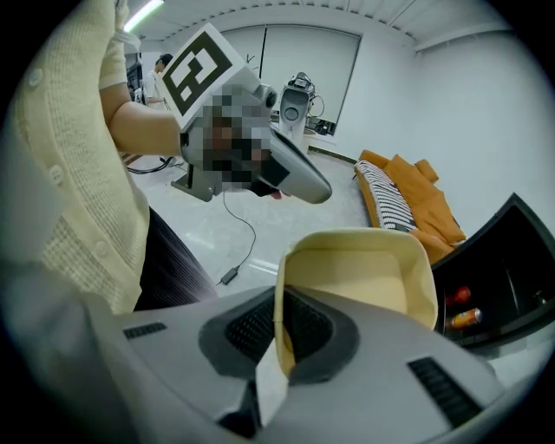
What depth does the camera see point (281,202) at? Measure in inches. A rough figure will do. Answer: 53
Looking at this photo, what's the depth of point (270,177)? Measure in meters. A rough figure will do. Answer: 0.11
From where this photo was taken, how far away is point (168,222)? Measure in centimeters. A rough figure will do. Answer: 99
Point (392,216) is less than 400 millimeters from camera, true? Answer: no
